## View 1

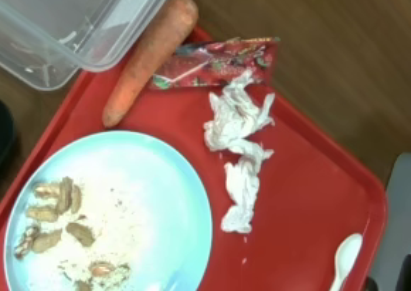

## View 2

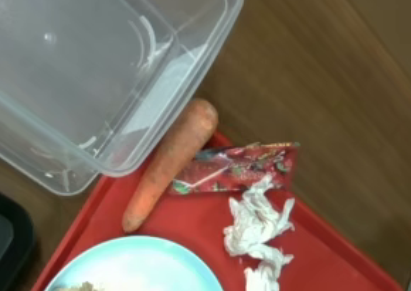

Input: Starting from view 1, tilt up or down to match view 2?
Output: up
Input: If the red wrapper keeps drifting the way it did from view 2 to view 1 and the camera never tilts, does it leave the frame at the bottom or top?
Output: top
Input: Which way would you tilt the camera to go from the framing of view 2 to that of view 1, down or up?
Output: down
